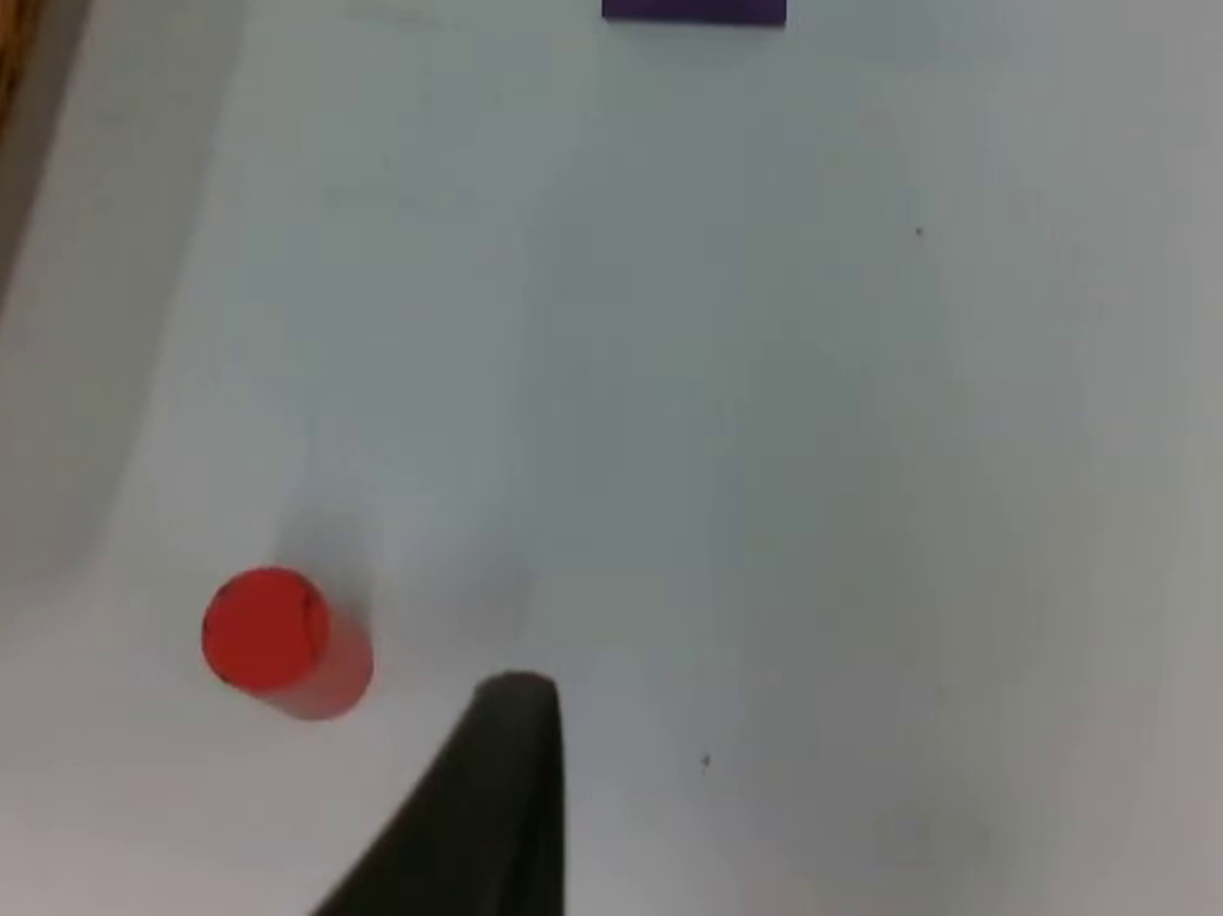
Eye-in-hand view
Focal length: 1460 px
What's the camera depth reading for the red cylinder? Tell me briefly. Depth: 331 mm.
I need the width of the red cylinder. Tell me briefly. That'd be about 27 mm.
